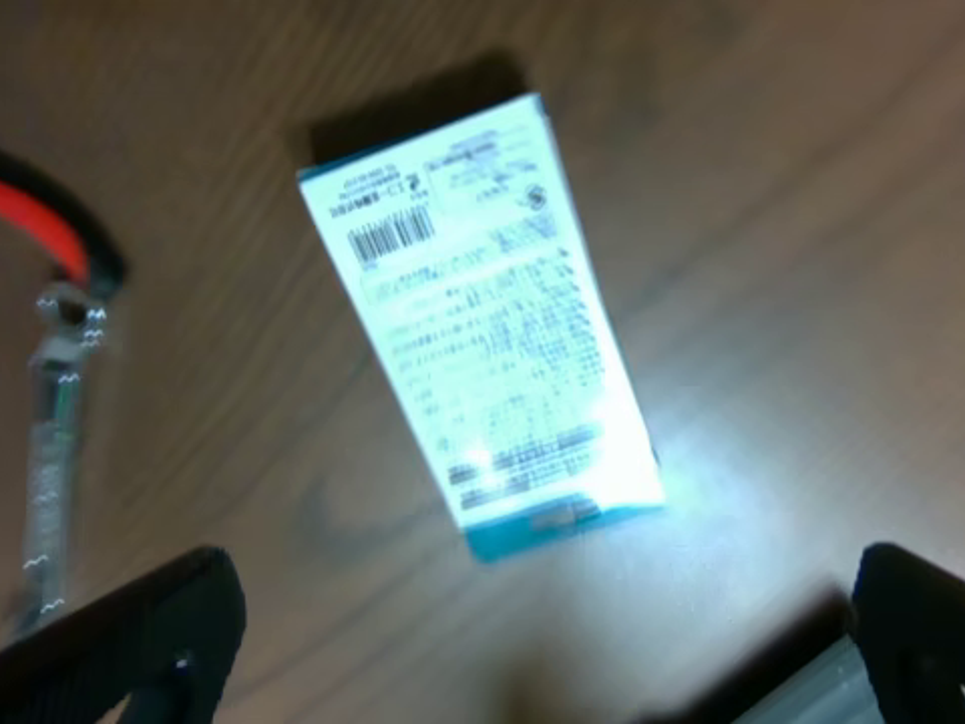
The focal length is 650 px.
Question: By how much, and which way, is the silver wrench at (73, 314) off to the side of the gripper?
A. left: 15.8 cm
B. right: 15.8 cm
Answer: A

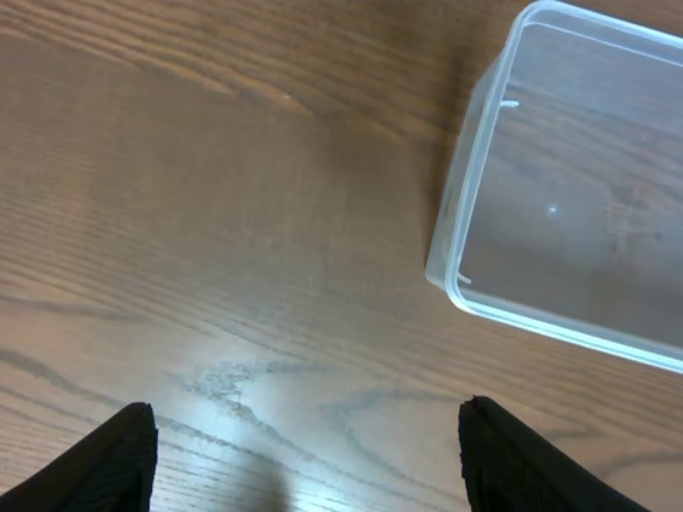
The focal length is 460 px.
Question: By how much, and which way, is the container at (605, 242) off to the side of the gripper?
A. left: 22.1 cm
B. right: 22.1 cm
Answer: B

